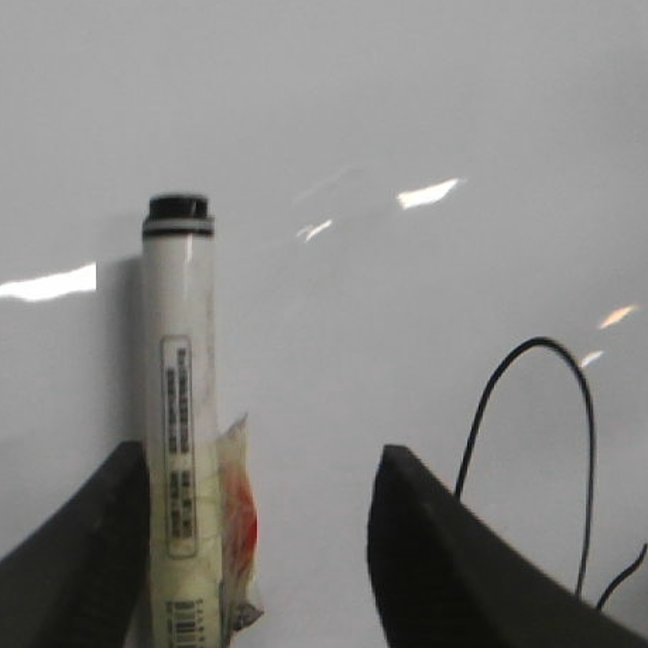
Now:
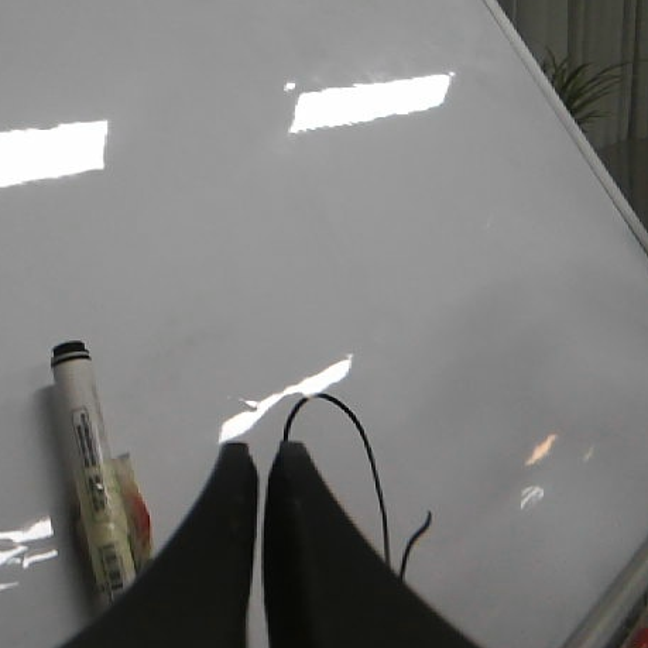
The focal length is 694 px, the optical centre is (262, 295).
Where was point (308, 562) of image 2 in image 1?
on the gripper
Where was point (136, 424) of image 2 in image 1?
[265, 352]
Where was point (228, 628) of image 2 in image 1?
on the gripper
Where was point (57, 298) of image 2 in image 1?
[173, 88]
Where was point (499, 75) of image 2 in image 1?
out of view
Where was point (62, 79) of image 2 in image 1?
out of view
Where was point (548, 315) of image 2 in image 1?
out of view
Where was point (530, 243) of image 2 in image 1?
out of view
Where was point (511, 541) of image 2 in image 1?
out of view
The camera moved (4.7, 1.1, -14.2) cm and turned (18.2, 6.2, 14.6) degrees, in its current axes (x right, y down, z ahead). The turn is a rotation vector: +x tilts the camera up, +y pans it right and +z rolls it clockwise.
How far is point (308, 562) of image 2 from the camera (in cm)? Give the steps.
Match in image 1: it moves with the camera, so can't triangulate
Depth ≈ 7.8 cm
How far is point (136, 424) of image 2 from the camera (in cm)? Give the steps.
Match in image 1: (265, 352)
Lens distortion: small
Corrected for the turn = (265, 352) rotated by (-18.2, -6.2, -14.6) degrees = (232, 594)
Disparity in y = 594 - 424 = 170 px
Pixels from centre = 594 - 295 = 299 px
Depth = (focal length × move down - pixels from centre × move ahead) / disparity = (694 × 1.1 - 299 × (-14.2)) / 170 = (763.4 - (-4245.8)) / 170 = 5009.2 / 170 = 29.5 cm
